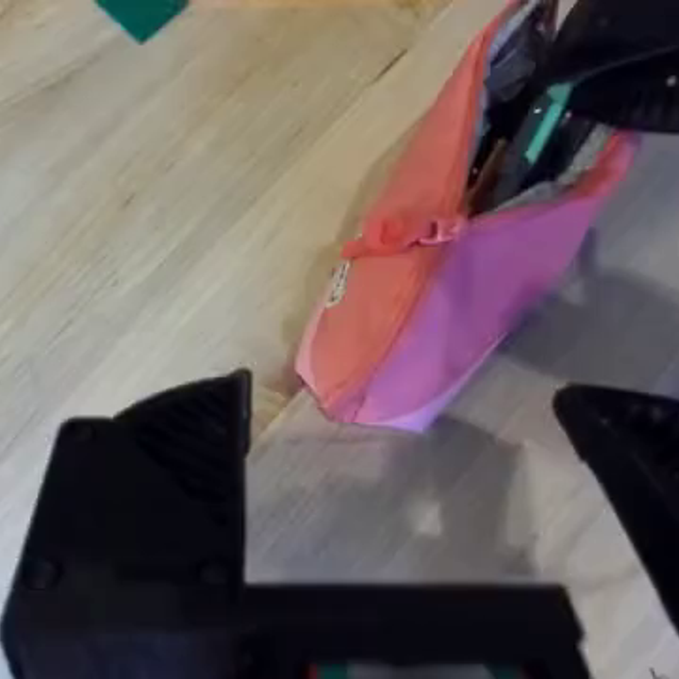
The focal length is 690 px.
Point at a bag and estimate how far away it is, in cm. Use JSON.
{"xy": [442, 274], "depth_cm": 28.9}
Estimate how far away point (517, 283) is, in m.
0.315
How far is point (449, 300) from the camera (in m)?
0.300
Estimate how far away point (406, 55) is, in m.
0.414
